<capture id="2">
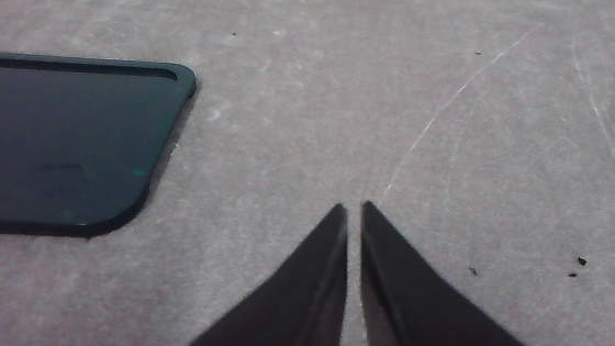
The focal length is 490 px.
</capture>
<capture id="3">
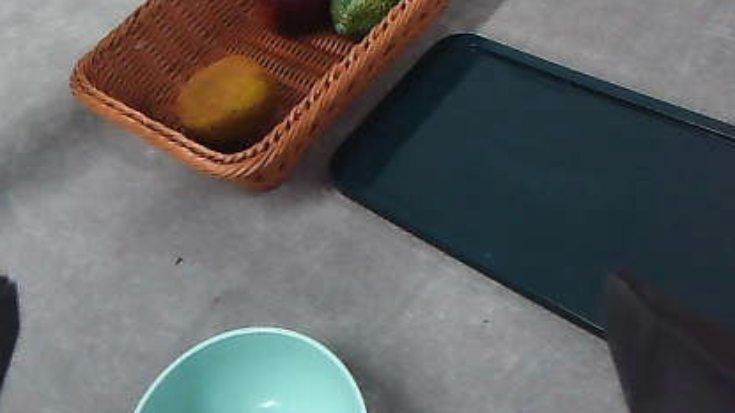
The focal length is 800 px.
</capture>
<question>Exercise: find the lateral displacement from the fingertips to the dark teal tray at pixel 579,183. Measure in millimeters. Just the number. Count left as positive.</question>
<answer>-163</answer>
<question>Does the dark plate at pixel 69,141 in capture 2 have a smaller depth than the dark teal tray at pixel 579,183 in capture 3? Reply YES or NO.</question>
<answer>YES</answer>
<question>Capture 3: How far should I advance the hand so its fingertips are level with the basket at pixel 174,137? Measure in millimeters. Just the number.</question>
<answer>360</answer>
